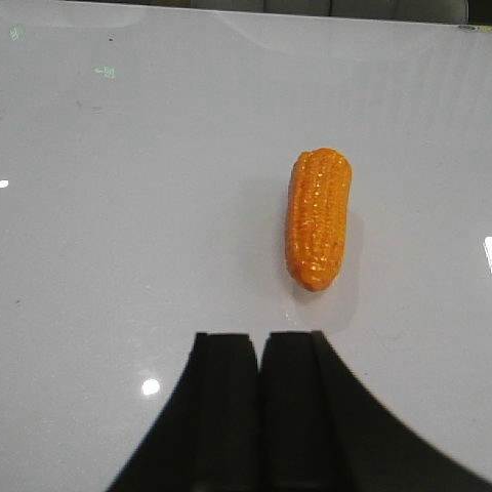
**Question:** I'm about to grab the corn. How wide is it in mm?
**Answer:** Approximately 40 mm.

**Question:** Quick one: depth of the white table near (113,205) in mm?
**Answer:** About 390 mm from the camera.

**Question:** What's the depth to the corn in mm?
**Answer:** I'd say 330 mm.

